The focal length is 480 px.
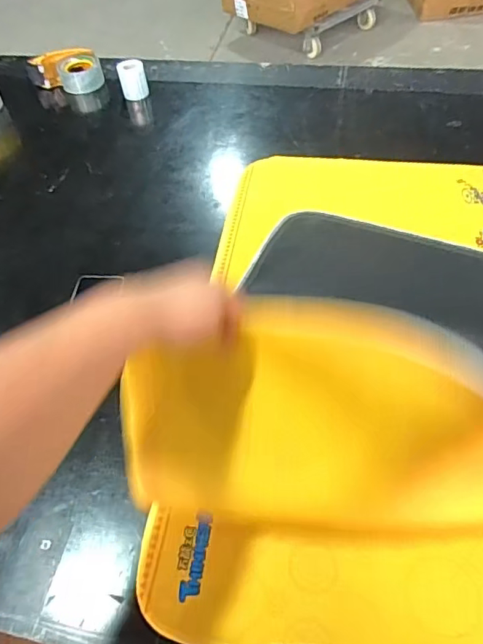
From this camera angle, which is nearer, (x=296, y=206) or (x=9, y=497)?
(x=9, y=497)

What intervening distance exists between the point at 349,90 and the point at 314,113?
12.3 cm

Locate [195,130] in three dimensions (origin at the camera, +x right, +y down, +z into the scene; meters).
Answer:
(-0.101, -0.415, 1.034)

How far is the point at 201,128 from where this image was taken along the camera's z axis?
1040mm

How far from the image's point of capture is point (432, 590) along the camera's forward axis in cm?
48.7

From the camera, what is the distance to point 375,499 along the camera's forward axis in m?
0.470

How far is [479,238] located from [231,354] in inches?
20.63

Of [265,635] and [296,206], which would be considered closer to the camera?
[265,635]

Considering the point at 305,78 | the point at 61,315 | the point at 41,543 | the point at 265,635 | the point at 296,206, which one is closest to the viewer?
the point at 61,315

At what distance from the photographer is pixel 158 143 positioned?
101.4cm

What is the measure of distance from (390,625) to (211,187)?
2.388 feet

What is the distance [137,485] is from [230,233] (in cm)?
45.6

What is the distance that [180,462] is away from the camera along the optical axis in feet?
1.690

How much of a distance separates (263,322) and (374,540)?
0.883 ft

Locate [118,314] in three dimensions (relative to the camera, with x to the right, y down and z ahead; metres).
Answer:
(-0.098, -0.006, 0.381)

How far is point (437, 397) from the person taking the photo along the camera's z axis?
0.386 meters

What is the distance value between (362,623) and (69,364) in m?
0.393

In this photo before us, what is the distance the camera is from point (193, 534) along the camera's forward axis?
53.6cm

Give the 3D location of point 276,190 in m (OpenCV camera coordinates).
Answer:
(0.063, -0.240, 0.870)

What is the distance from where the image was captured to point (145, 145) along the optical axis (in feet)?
3.329

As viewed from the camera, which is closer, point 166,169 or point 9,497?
point 9,497

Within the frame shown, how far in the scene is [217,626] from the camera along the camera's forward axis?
0.482m

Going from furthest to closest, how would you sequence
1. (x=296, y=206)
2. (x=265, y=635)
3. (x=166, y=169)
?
(x=166, y=169)
(x=296, y=206)
(x=265, y=635)
